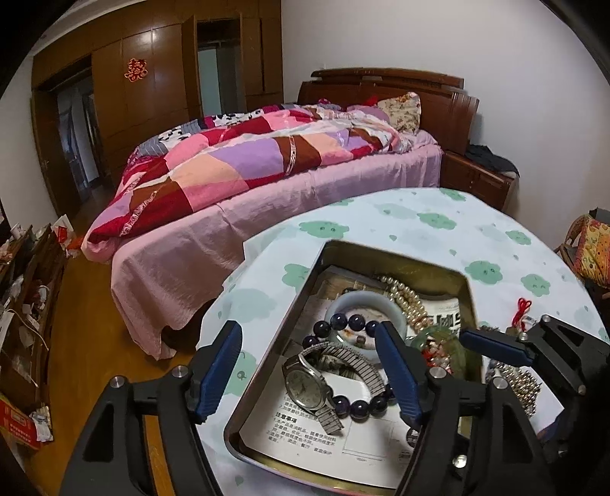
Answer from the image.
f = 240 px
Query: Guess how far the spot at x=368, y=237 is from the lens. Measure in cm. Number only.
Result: 30.5
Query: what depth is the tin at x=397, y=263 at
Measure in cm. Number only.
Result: 22.0
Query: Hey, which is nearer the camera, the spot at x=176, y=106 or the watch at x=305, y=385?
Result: watch at x=305, y=385
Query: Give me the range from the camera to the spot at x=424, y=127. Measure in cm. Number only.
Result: 141.2
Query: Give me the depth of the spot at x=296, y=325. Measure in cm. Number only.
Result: 20.2
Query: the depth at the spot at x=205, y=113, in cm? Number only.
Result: 293.8
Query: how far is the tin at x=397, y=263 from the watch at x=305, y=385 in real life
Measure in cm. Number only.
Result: 14.4
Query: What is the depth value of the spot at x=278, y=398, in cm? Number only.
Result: 14.9
